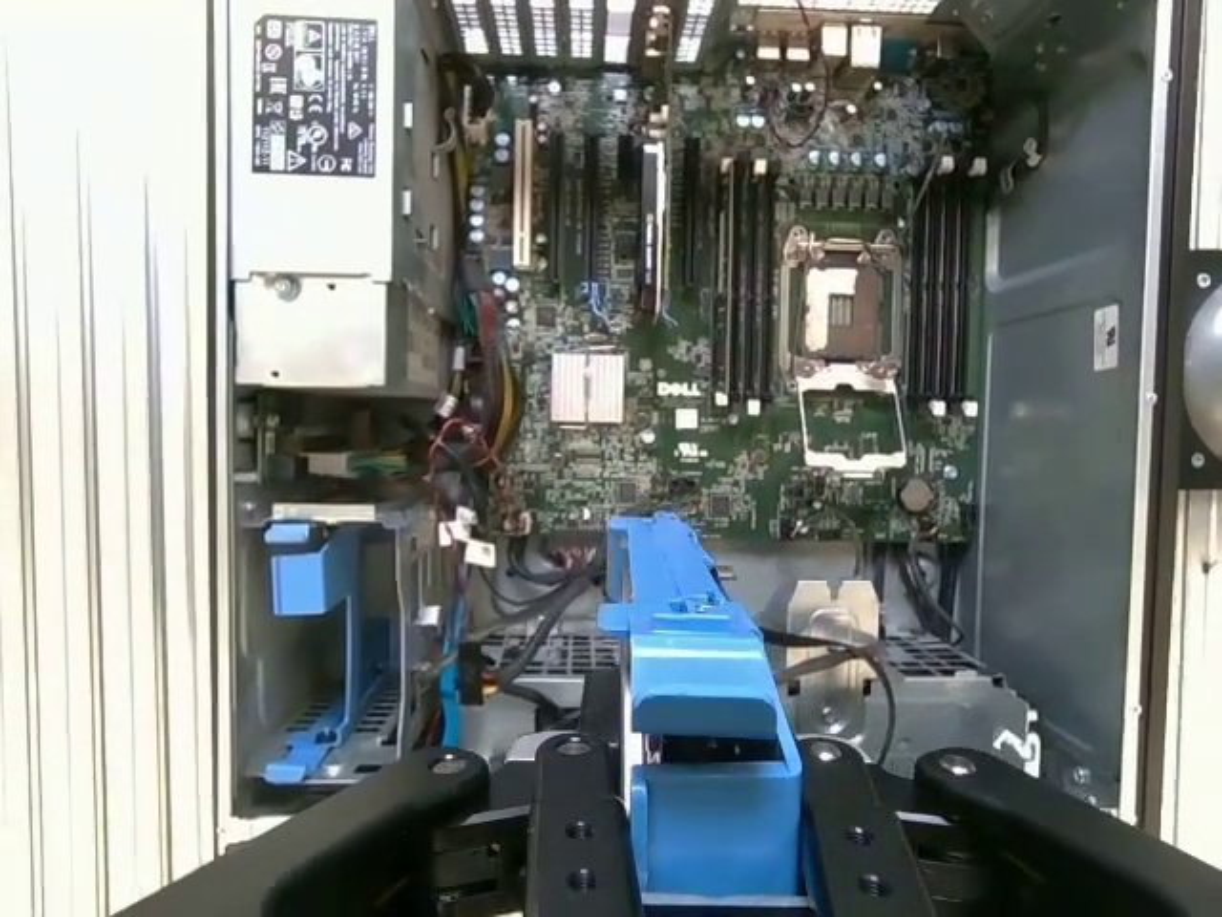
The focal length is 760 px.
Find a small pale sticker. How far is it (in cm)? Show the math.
Location: (1106, 339)
Edges: (1106, 306), (1106, 369)
Size in the image = 369 - 306 = 63 px
Actual size ~ 3.1 cm
Depth = focal length * actual size / size in the image = 760 * 3.1 / 63 = 37.4 cm
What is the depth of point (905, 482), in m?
0.488
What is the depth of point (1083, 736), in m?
0.377
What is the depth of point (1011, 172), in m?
0.457
